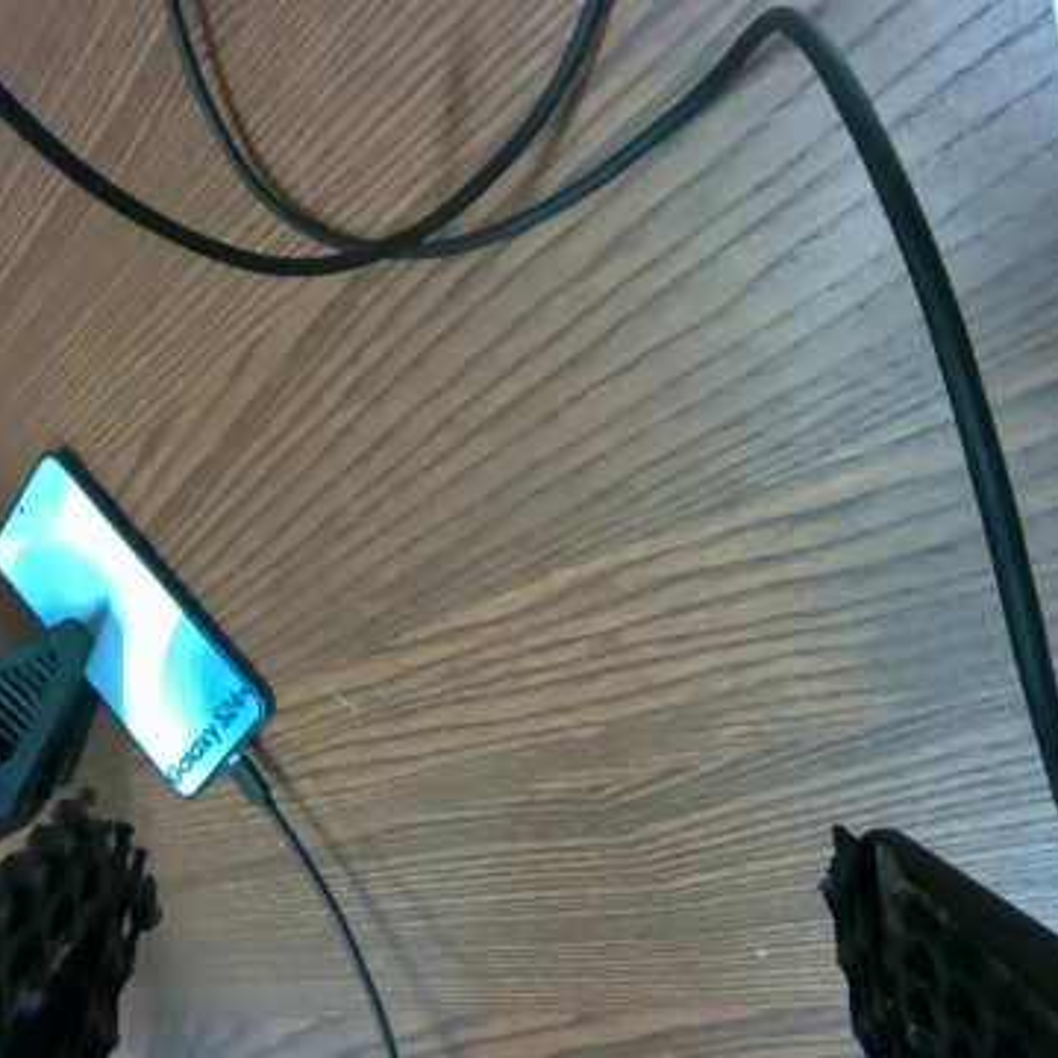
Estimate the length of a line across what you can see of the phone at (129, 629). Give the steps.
True size ≈ 16.1 cm
Endpoints: (20, 498), (233, 753)
Size in the image = √((233 − 20)² + (753 − 498)²) = 332 px
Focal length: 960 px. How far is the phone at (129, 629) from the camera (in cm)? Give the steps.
Depth = focal length × true size ÷ size in the image = 960 × 16.1 ÷ 332 = 46.6 cm
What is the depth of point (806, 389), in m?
0.24
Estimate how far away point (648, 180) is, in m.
0.25
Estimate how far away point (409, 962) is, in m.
0.42
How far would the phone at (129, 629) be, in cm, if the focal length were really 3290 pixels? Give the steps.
Depth = focal length × true size ÷ size in the image = 3290 × 16.1 ÷ 332 = 159.5 cm
